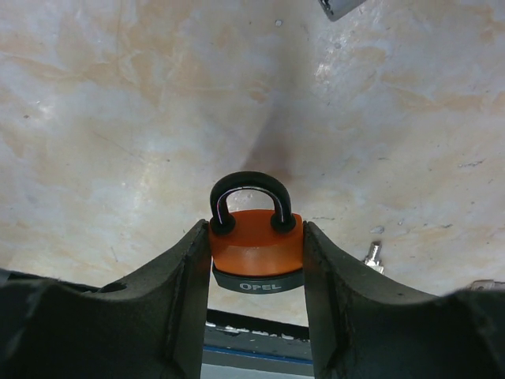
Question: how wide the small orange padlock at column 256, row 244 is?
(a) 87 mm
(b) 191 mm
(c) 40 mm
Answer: (c)

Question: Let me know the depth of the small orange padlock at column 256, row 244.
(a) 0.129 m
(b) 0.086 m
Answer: (a)

